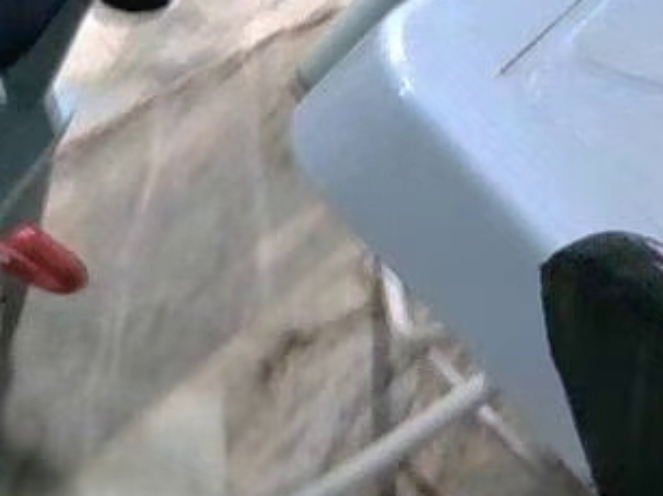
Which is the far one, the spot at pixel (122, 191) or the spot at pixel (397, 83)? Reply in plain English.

It's the spot at pixel (122, 191).

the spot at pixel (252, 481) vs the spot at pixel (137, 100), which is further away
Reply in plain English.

The spot at pixel (137, 100), I'd say.

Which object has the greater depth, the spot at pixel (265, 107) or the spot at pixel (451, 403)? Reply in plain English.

The spot at pixel (265, 107) sits farther back.

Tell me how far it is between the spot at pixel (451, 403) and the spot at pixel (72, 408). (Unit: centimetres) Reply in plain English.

About 38.7 cm.

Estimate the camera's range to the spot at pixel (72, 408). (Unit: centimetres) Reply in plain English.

It's about 88.2 cm away.

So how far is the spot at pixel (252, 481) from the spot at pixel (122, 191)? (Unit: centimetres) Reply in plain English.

Around 36.8 cm, point to point.

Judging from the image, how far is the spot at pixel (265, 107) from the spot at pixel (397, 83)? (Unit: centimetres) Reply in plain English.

About 105.3 cm.

